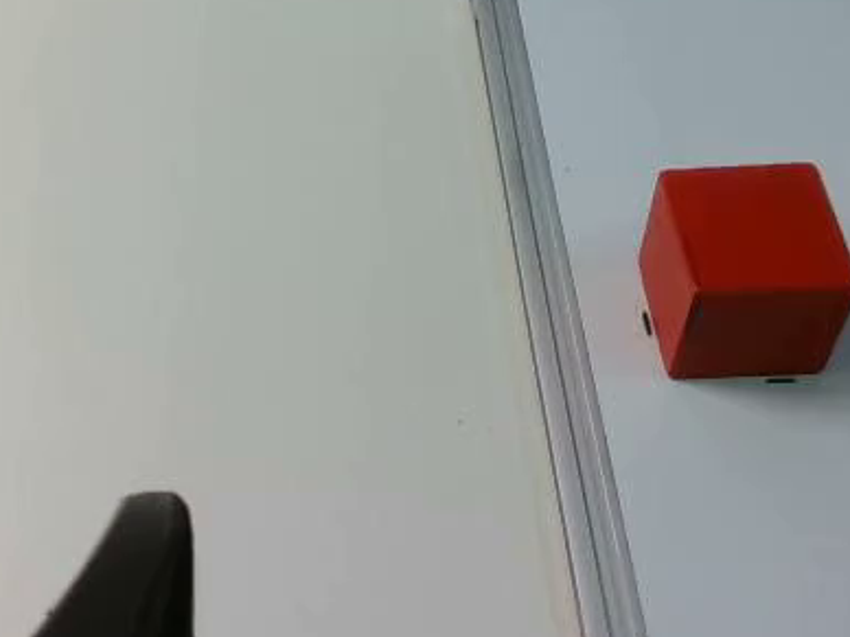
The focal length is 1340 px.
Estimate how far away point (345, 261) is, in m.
0.491
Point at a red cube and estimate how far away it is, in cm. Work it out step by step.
Pixel: (750, 272)
Endpoints: (749, 165), (749, 377)
Apparent size = 377 - 165 = 212 px
Physical size ≈ 6.9 cm
Distance = focal length * physical size / apparent size = 1340 * 6.9 / 212 = 43.6 cm
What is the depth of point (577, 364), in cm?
45.5
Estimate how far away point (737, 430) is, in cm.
43.4
